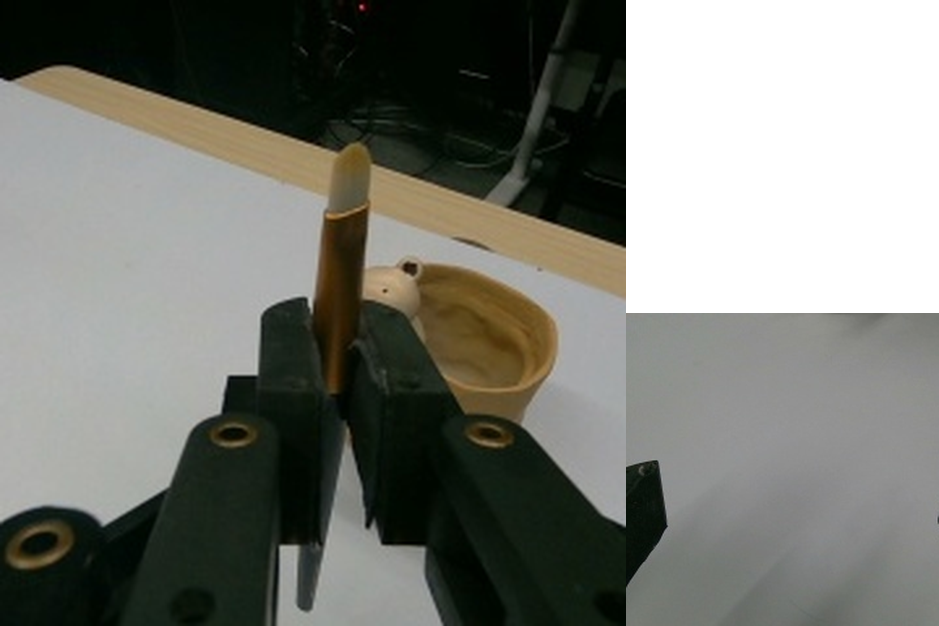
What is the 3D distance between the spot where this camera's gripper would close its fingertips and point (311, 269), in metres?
0.259

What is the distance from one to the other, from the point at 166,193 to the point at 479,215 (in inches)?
9.75

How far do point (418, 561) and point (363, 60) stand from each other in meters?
2.003

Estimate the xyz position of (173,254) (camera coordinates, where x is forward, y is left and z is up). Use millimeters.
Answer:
(376, 94, 39)

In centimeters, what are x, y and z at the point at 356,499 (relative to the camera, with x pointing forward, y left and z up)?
(25.3, -1.9, -8.3)

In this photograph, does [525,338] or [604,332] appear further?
[604,332]

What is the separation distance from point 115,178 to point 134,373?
0.210 meters

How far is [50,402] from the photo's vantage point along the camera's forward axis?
282 millimetres

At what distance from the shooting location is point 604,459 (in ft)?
0.902

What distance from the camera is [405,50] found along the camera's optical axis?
6.374ft

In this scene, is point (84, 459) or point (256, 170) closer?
point (84, 459)

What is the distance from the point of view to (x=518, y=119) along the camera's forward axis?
6.185 feet

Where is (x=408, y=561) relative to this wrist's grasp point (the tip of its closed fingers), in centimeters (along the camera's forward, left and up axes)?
(12.1, -3.7, -9.4)

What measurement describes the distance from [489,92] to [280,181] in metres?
1.675

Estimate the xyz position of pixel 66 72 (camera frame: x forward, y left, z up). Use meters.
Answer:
(0.646, 0.290, 0.284)

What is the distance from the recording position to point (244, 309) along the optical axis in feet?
1.113

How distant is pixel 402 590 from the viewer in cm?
22.6

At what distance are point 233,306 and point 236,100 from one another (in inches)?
58.26

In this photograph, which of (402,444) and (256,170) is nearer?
(402,444)

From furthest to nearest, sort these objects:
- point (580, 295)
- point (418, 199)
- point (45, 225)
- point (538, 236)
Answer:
point (418, 199)
point (538, 236)
point (45, 225)
point (580, 295)

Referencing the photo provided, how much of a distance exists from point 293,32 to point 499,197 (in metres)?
0.743

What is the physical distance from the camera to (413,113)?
205.3 cm

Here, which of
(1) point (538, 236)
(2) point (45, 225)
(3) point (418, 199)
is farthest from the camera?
(3) point (418, 199)

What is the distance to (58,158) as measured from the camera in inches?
18.17

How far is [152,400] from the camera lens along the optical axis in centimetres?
28.7

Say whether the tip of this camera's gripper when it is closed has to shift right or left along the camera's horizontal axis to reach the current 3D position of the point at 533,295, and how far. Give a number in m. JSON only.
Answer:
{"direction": "right", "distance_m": 0.133}

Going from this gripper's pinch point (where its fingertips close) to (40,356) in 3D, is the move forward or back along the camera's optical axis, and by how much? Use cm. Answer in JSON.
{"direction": "forward", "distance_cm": 19.2}
